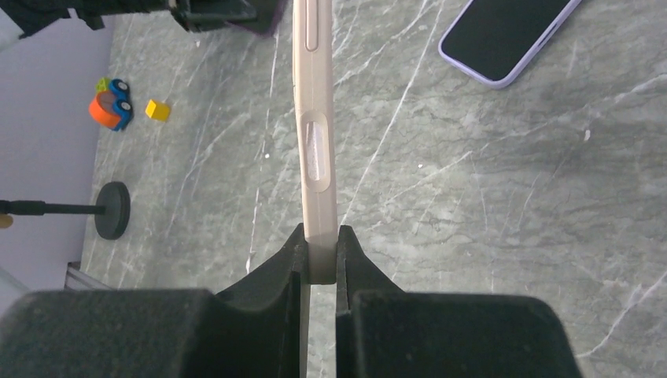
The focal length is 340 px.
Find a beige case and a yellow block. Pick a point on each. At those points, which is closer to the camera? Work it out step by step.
Beige case: pixel (311, 42), depth: about 10.5 cm
Yellow block: pixel (158, 110), depth: about 55.9 cm
Depths: 10.5 < 55.9
Closer to the camera: beige case
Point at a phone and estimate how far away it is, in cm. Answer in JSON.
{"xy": [501, 29], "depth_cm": 28.1}
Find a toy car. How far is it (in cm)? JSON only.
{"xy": [109, 108], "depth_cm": 61.9}
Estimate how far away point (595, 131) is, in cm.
24.8
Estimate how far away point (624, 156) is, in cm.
23.8
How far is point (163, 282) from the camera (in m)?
0.535
